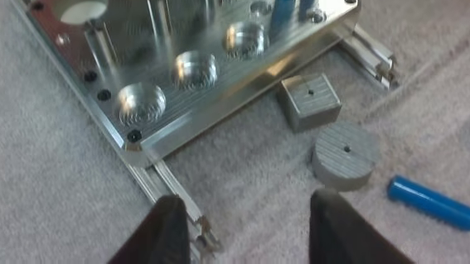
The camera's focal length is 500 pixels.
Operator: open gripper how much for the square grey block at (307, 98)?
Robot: 0.044 m
